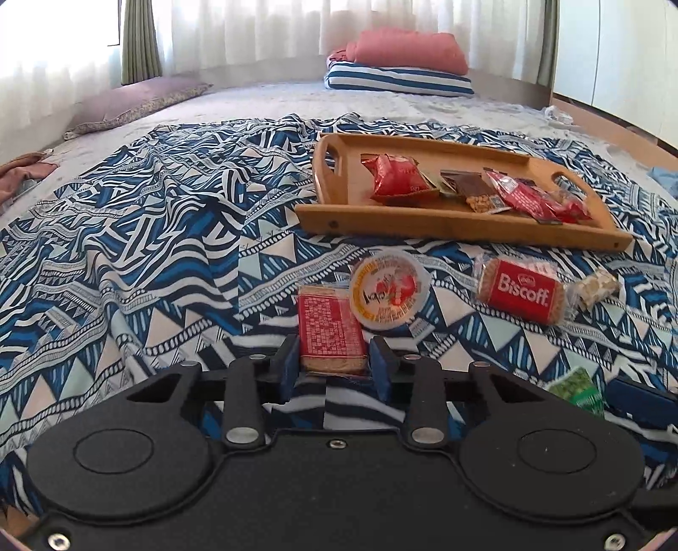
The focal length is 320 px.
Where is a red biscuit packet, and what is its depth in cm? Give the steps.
Pixel: (329, 329)
Edge pixels: (298, 332), (361, 329)
Span in the image = sqrt((361 - 298)^2 + (332 - 329)^2) = 63 px
True span ≈ 3.0 cm
Distance = focal length * true span / span in the image = 320 * 3.0 / 63 = 15.2 cm
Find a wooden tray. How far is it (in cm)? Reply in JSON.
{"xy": [462, 231], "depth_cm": 26.0}
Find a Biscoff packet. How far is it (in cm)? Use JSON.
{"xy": [522, 290], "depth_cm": 18.9}
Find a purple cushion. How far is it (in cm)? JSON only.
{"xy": [136, 104], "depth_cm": 97.1}
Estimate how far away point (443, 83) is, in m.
1.14
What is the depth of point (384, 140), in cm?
44.7
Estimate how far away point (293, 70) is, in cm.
142.2
